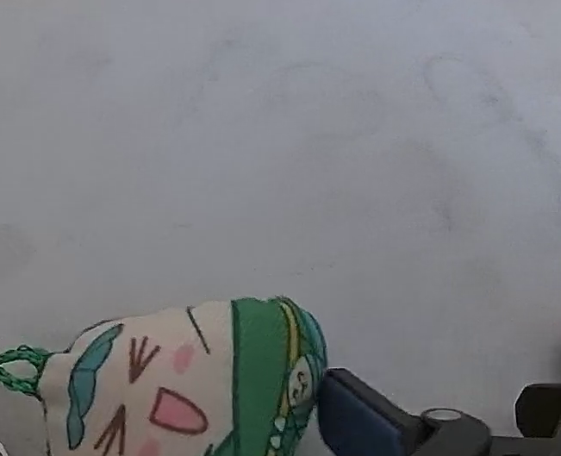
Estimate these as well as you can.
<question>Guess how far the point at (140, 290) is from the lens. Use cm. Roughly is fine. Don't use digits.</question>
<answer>Nineteen centimetres</answer>
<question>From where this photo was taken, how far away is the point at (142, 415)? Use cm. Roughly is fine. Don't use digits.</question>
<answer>Thirteen centimetres</answer>
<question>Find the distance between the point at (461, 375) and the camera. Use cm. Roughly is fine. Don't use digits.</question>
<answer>Twenty centimetres</answer>
